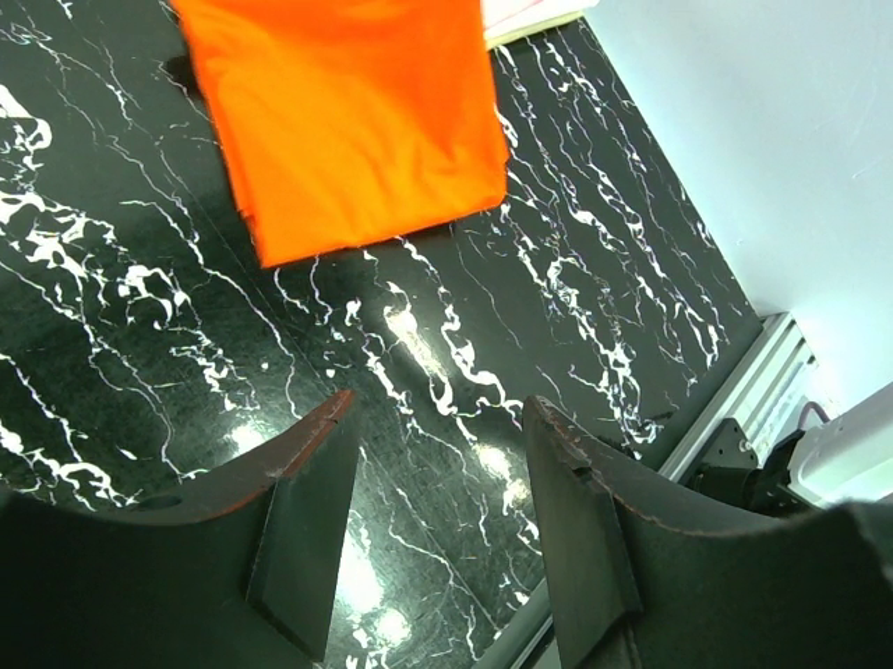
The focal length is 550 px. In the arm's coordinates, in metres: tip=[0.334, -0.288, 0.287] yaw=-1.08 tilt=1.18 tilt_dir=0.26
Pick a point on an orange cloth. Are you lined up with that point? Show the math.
Orange cloth: pixel (355, 105)
Where the gripper would land, going straight down: (257, 451)
Gap right in the picture ≈ 0.037 m
Gap up in the picture ≈ 0.259 m
Picture right, in the arm's axes = (cos(yaw), sin(yaw)) = (cos(-1.08), sin(-1.08)) = (0.471, -0.882)
Picture up, in the arm's axes = (-sin(yaw), cos(yaw)) = (0.882, 0.471)
Move = gap right × picture right + gap up × picture up = 0.037 × (0.471, -0.882) + 0.259 × (0.882, 0.471) = (0.246, 0.089) m
Goal = tip + move = (0.334, -0.288) + (0.246, 0.089) = (0.580, -0.199) m
Length of the move = √(0.246² + 0.089²) = 0.262 m
Lined up (within 0.02 m)? 0.262 ≥ 0.02, so no
